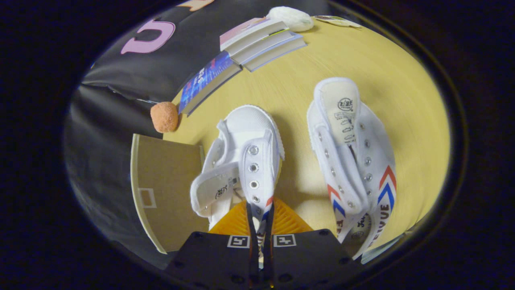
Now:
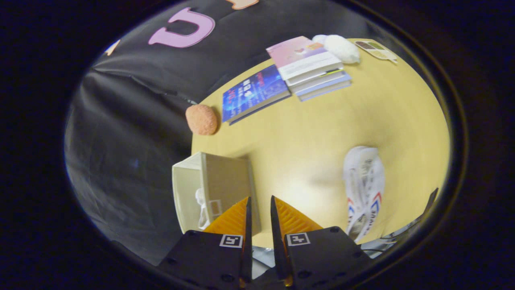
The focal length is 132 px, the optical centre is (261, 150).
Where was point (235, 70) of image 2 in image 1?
[198, 66]
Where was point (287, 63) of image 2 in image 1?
[230, 38]
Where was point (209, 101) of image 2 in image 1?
[175, 100]
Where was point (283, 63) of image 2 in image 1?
[227, 40]
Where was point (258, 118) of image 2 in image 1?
[210, 101]
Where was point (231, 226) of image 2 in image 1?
on the gripper
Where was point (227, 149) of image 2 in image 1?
[185, 140]
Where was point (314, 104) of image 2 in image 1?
[264, 70]
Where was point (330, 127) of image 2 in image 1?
[285, 88]
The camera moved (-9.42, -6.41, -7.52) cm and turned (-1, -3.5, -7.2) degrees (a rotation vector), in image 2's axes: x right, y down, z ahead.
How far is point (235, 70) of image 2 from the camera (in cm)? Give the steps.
In image 1: (198, 66)
Lens distortion: too large to triangulate
Depth ≈ 61.1 cm
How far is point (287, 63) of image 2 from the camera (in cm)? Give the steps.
In image 1: (230, 38)
Lens distortion: too large to triangulate
Depth ≈ 27.4 cm
